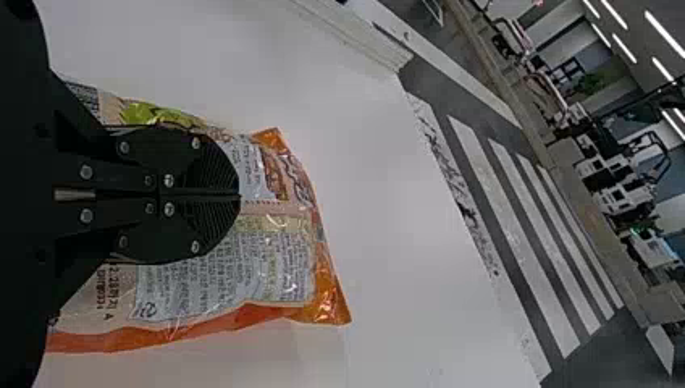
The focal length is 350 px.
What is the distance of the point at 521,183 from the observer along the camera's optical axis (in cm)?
416.9

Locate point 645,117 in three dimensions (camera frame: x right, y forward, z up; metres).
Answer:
(4.472, 5.229, 1.133)

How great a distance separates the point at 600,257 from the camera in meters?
5.358

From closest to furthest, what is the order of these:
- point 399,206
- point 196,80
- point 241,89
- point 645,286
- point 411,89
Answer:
1. point 196,80
2. point 241,89
3. point 399,206
4. point 411,89
5. point 645,286

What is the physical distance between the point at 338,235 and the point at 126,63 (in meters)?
0.228

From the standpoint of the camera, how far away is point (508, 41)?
7.684 meters

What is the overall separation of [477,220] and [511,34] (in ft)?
22.033

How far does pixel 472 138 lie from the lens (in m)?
3.631

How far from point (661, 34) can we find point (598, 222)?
411.8 cm

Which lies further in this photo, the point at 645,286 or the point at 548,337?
the point at 645,286

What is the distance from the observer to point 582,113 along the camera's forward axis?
26.439ft

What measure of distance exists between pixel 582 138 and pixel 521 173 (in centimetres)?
462.6

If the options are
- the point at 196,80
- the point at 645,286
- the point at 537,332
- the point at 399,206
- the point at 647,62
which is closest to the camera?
the point at 196,80

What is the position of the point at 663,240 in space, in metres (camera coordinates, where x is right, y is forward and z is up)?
(6.472, 7.146, -0.979)

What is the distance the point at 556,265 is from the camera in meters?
3.535

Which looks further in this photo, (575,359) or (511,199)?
(511,199)

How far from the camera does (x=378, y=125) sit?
0.522 meters

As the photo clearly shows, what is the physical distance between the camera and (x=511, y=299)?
7.853 ft

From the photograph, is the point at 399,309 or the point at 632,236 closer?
the point at 399,309

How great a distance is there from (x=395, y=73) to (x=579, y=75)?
14378mm

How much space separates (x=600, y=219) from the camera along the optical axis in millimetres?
6563

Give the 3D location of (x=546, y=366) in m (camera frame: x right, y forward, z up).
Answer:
(1.302, 2.277, -1.138)

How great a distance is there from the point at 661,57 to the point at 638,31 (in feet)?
2.509
